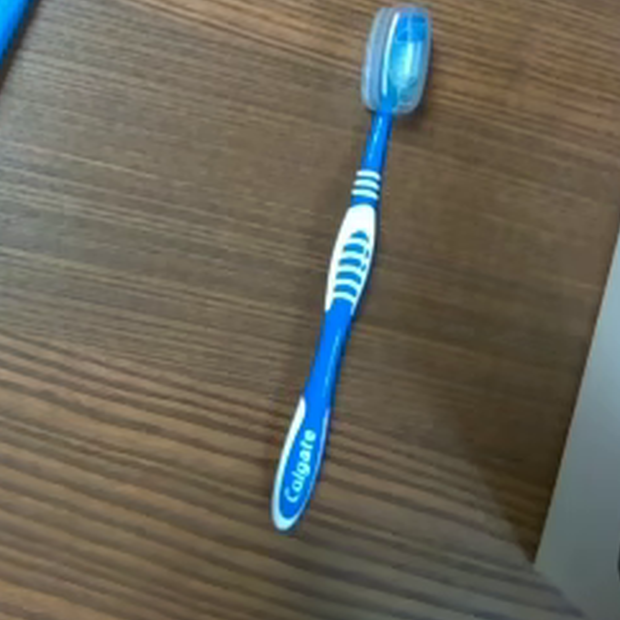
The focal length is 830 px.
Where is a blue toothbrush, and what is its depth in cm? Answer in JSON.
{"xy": [400, 32], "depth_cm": 27.4}
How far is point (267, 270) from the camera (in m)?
0.294
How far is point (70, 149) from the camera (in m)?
0.286
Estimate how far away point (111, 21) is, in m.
0.287
